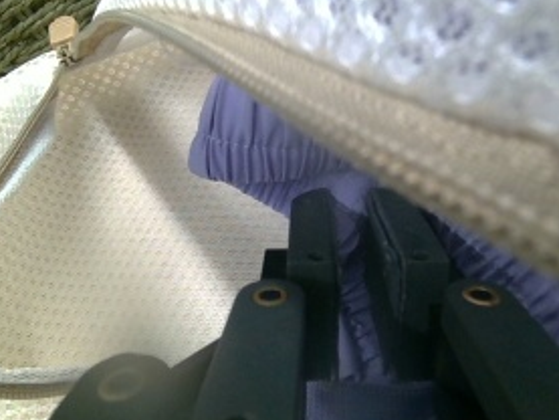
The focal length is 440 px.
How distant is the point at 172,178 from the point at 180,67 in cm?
4.2

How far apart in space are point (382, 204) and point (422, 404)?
39 millimetres

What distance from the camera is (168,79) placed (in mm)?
153

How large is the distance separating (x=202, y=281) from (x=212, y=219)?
0.020 meters

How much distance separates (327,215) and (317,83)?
0.038m

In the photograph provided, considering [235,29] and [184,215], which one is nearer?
[235,29]

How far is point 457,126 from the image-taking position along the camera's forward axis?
0.048 metres

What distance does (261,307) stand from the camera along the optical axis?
6.8 cm

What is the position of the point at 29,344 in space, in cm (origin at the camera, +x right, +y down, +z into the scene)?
(-5.7, 3.1, 10.5)

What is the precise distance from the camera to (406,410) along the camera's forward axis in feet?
0.249

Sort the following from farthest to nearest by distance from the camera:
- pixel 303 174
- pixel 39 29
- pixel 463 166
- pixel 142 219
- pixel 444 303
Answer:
pixel 39 29 → pixel 142 219 → pixel 303 174 → pixel 444 303 → pixel 463 166

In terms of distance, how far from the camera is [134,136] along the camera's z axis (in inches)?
5.92

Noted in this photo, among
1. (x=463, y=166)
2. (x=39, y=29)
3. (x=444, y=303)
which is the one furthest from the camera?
(x=39, y=29)

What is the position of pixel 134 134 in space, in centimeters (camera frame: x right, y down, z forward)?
(-4.9, -2.6, 15.0)

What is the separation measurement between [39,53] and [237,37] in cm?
17.5

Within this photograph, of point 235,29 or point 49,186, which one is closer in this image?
point 235,29

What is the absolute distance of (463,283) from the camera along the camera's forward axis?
0.235 feet

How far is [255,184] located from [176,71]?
2.43 inches

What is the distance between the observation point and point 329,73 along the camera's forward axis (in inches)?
2.22

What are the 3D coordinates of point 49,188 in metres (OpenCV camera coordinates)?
(-0.068, -0.006, 0.134)

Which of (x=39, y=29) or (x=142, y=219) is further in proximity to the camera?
(x=39, y=29)

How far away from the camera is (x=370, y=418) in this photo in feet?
0.255

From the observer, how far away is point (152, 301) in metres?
0.114
